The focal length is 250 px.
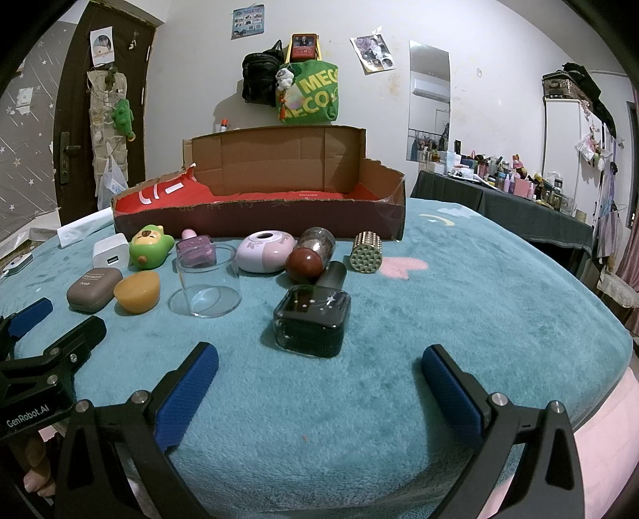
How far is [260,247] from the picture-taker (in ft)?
0.571

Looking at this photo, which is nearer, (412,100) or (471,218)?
(471,218)

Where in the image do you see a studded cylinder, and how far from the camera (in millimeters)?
[366, 254], 182 millimeters

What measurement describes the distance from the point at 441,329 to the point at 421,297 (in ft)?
0.114

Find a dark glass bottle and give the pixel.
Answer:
(314, 319)

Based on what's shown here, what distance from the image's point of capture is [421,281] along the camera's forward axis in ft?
0.580

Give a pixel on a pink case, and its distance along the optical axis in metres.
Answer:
(266, 252), 0.173 metres

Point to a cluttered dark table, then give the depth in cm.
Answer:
(503, 204), 77.8 cm

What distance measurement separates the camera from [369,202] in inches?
8.72

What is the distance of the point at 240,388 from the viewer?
9.2 centimetres

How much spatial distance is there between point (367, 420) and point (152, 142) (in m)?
1.851

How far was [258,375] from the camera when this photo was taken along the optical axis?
0.100 metres

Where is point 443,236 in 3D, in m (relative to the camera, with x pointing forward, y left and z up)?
(0.278, -0.156, 0.051)

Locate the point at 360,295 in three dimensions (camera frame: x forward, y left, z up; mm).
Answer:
(159, -26, -12)

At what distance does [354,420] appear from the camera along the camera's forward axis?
8.1cm

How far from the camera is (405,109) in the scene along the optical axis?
3.794ft

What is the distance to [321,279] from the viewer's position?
15.0cm

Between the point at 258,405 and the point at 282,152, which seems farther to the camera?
the point at 282,152

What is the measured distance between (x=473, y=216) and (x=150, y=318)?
19.89 inches

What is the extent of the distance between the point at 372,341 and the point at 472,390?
0.200 feet

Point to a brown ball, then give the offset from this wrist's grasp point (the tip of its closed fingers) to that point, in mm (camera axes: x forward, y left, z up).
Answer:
(306, 266), offset (32, 10, 44)

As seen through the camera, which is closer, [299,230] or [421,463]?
[421,463]
